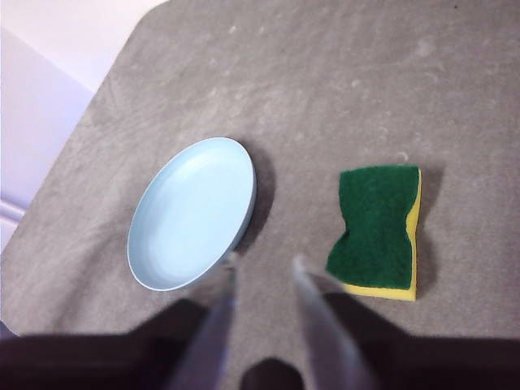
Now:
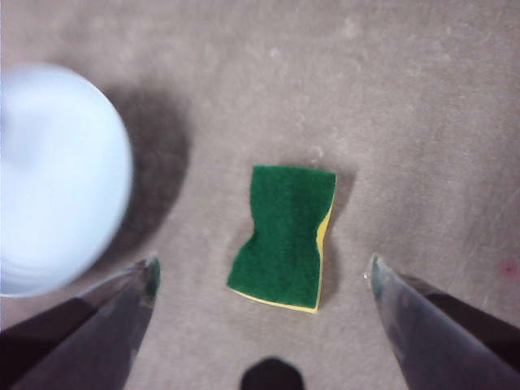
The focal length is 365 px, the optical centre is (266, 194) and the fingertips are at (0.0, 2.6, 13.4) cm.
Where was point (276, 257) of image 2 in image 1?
[367, 246]
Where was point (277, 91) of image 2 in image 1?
[360, 113]
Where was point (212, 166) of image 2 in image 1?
[307, 185]
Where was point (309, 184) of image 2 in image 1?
[393, 178]
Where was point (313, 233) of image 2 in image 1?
[402, 223]
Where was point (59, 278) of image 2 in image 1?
[197, 276]
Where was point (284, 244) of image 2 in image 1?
[373, 234]
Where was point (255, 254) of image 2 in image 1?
[347, 247]
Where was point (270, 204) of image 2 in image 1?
[357, 201]
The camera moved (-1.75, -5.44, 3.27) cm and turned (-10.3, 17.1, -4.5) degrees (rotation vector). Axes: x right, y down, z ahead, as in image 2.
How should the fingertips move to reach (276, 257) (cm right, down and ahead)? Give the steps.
Same point in image 1: (367, 246)
Lens distortion: small
Without the rotation = (367, 246) rotated by (10.3, -17.1, 4.5) degrees = (253, 182)
Disparity in y = 182 - 257 = -75 px
Pixels from centre = 182 - 194 = -12 px
Depth = (focal length * move down - pixels from centre * move ahead) / disparity = (365 * (-5.44) - (-12) * 3.27) / (-75) = (-1985.6 - (-39.24)) / (-75) = -1946.36 / (-75) = 26.0 cm
Right of the camera = (x - centre x) * depth / focal length = (276 - 266) * 26.0 / 365 = 0.7 cm
Down from the camera = (y - centre y) * depth / focal length = (257 - 194) * 26.0 / 365 = 4.5 cm
Offset = (right, down, depth) - fingertips = (0.7, 4.5, 26.0) - (0.0, 2.6, 13.4) = (0.7, 1.9, 12.6) cm
Between the fingers? no
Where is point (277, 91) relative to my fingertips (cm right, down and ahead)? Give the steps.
Same point in image 1: (360, 113)
Lens distortion: small
Without the rotation = (360, 113) rotated by (10.3, -17.1, 4.5) degrees = (260, 48)
Disparity in y = 48 - 91 = -43 px
Pixels from centre = 48 - 194 = -146 px
Depth = (focal length * move down - pixels from centre * move ahead) / disparity = (365 * (-5.44) - (-146) * 3.27) / (-43) = (-1985.6 - (-477.42)) / (-43) = -1508.18 / (-43) = 35.1 cm
Right of the camera = (x - centre x) * depth / focal length = (277 - 266) * 35.1 / 365 = 1.1 cm
Down from the camera = (y - centre y) * depth / focal length = (91 - 194) * 35.1 / 365 = -9.9 cm
Offset = (right, down, depth) - fingertips = (1.1, -9.9, 35.1) - (0.0, 2.6, 13.4) = (1.1, -12.5, 21.7) cm
Between the fingers? no
